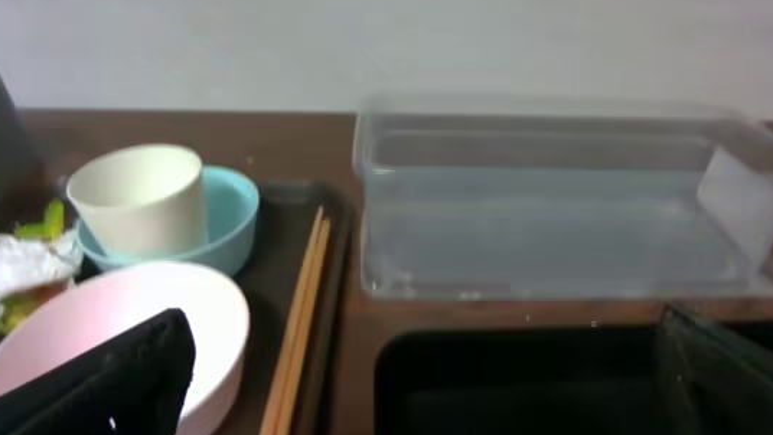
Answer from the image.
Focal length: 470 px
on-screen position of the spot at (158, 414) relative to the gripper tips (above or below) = below
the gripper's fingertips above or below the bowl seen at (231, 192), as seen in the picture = below
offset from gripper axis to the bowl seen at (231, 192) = 0.150 metres left, 0.096 metres down
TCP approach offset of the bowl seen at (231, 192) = 0.266 metres
